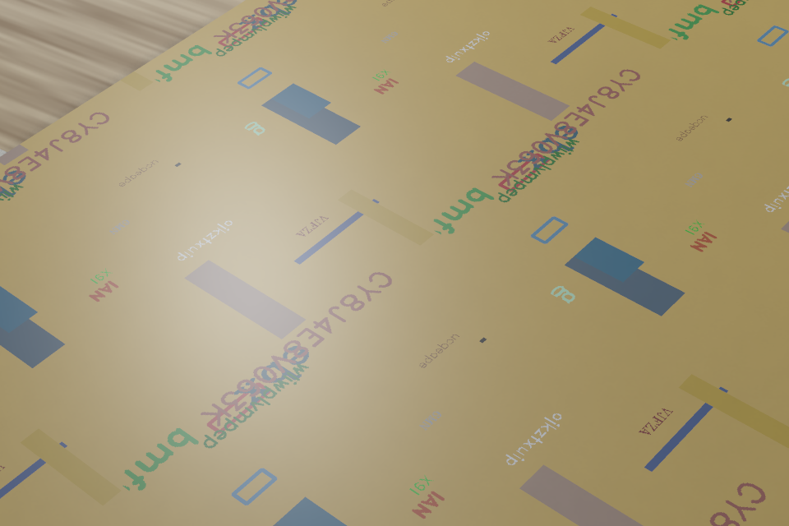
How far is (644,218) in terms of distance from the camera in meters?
0.334

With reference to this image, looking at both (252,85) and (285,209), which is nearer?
(285,209)

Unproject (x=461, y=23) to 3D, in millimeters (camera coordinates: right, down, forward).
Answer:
(17, -59, 390)

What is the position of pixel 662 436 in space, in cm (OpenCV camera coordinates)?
(4.9, 3.2, 29.1)

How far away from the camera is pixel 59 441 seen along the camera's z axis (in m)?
0.297

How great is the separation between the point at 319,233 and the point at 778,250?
3.77 inches

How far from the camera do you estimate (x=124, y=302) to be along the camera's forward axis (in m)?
0.324

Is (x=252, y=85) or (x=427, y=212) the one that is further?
(x=252, y=85)

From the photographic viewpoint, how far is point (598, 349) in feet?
1.008

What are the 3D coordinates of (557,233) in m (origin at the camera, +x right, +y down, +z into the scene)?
(0.034, -0.006, 0.332)

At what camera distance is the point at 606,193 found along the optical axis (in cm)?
34.1

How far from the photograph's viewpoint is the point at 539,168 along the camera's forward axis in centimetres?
34.8

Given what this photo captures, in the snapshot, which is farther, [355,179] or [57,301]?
[355,179]

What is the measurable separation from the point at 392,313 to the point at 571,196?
51 millimetres

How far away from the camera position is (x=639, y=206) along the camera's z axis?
33.7 centimetres

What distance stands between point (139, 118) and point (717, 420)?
155 millimetres

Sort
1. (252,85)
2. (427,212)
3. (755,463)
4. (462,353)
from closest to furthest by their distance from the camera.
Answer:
(755,463) < (462,353) < (427,212) < (252,85)

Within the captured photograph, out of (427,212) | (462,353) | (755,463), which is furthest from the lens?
(427,212)

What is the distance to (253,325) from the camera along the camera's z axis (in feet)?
1.041

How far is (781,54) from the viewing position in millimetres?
374

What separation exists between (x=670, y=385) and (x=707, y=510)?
0.030 metres

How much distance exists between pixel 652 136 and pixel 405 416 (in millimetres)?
98

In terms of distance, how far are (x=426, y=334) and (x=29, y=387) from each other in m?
0.078
